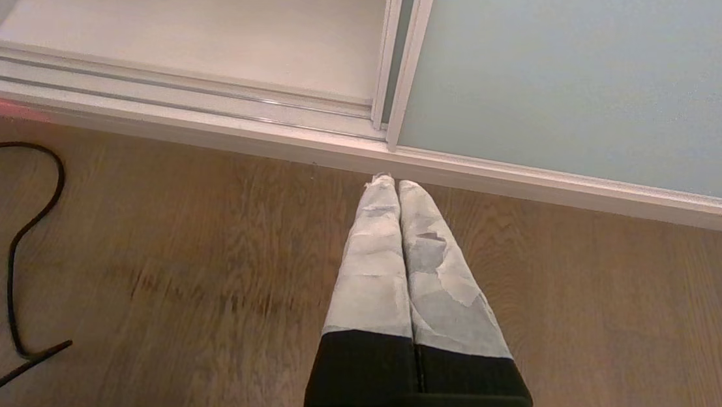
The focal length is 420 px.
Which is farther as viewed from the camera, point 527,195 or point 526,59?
point 527,195

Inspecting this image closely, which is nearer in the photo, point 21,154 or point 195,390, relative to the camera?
point 195,390

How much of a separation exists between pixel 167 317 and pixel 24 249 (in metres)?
0.283

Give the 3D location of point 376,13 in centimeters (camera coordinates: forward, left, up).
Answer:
(86.2, -3.1, 38.5)

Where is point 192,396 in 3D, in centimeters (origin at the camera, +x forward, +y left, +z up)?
(64.1, 26.1, -29.9)

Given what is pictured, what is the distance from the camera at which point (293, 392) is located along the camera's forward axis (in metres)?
0.654

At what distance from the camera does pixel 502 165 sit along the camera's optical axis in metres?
0.749

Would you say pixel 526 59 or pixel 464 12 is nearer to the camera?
pixel 464 12

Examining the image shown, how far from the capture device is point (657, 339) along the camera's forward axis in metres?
0.737

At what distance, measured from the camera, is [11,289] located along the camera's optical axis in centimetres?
68.1

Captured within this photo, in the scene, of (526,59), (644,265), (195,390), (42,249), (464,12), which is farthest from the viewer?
(644,265)

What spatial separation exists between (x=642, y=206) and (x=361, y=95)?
574mm

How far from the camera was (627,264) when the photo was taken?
79.1 centimetres

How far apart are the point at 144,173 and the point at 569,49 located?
725 mm

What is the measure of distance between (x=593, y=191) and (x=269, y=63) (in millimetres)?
649

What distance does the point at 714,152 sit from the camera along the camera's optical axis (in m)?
0.650

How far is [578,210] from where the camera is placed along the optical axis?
828 millimetres

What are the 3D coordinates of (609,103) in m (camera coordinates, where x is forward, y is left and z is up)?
(0.581, -0.343, 0.137)

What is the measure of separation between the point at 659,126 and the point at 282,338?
0.658m

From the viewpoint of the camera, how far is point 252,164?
2.656ft

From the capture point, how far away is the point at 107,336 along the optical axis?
0.665 metres

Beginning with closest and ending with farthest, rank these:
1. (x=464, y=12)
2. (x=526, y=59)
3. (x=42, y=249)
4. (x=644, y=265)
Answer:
(x=464, y=12)
(x=526, y=59)
(x=42, y=249)
(x=644, y=265)

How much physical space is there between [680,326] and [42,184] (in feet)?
3.904
